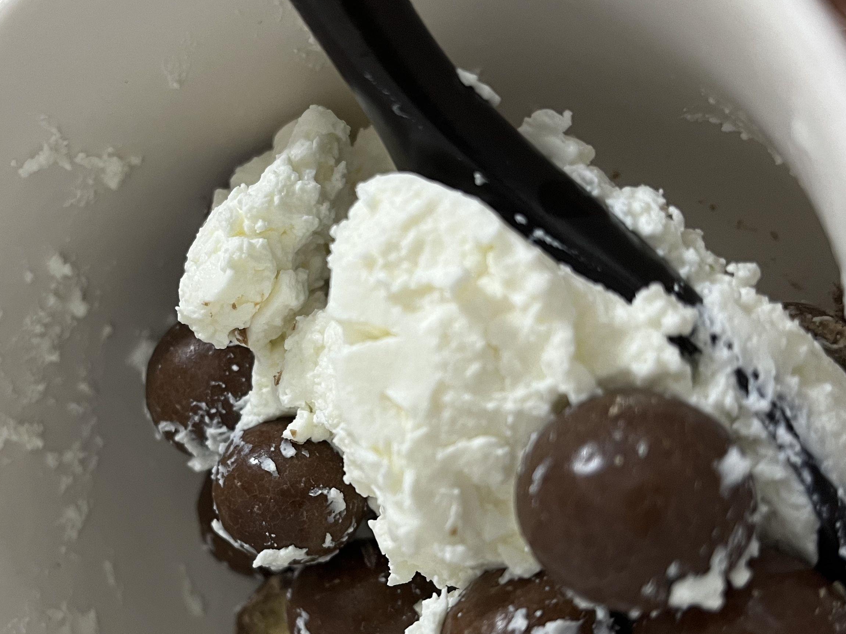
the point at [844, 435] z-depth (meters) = 0.13
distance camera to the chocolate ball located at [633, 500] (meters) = 0.12
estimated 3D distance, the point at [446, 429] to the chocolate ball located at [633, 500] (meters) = 0.02
